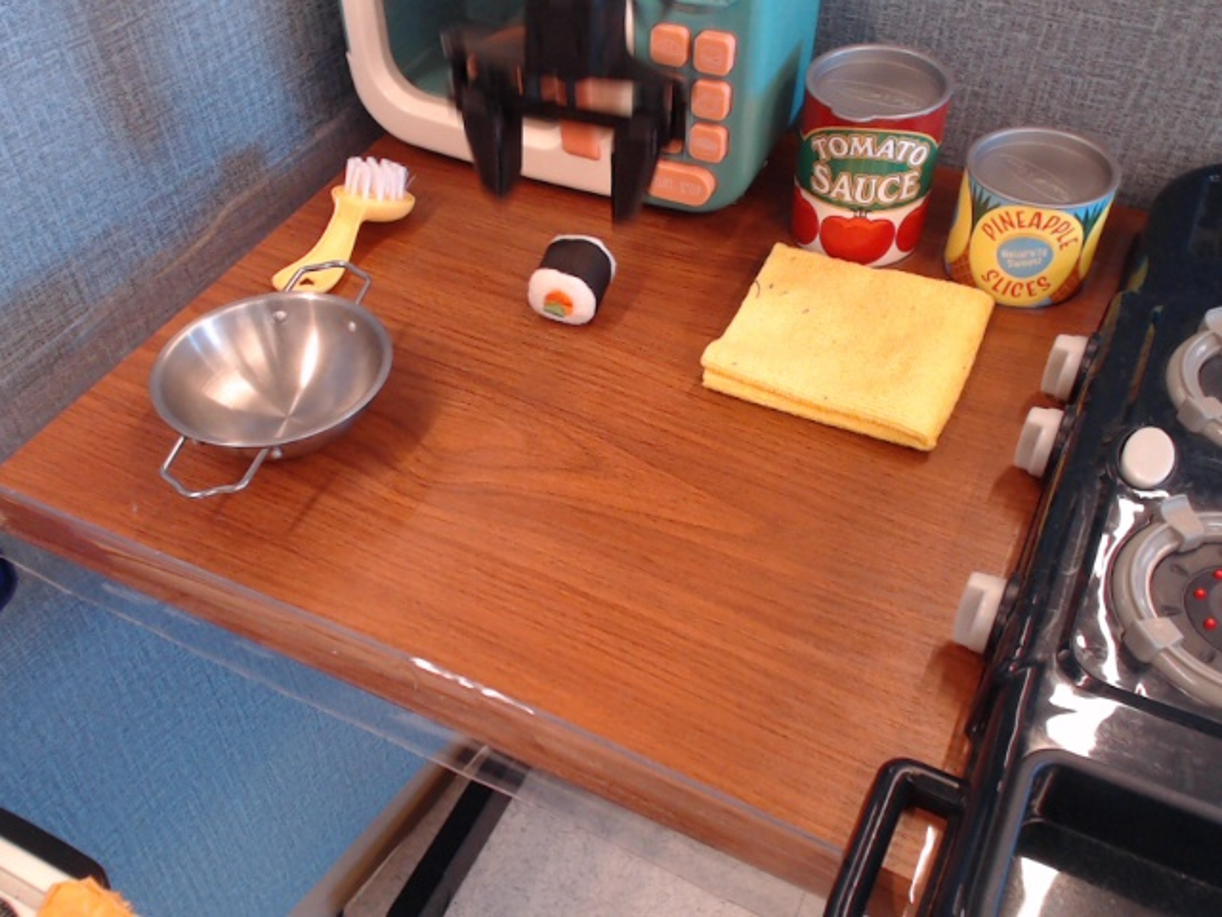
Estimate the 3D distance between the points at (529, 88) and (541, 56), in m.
0.028
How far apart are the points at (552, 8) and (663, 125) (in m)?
0.062
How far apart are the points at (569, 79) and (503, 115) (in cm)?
4.2
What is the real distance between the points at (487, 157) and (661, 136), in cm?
7.5
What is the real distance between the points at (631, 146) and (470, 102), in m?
0.068
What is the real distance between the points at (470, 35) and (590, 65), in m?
0.056
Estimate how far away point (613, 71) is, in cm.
45.1
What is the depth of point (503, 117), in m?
0.481
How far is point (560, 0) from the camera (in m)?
0.430
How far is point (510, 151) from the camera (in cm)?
50.1
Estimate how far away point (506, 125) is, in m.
0.495
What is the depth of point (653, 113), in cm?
45.8
